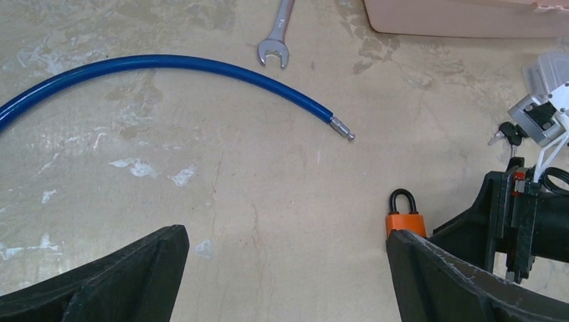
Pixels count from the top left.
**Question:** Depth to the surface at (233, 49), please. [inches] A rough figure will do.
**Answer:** ~15 in

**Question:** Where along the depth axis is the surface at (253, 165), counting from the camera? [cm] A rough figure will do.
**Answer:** ~36 cm

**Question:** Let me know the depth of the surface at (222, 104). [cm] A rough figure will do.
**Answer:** ~37 cm

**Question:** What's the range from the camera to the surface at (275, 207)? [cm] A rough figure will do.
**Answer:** ~36 cm

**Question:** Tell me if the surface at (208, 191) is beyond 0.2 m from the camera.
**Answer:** yes

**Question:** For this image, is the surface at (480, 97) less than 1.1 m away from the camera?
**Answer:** yes

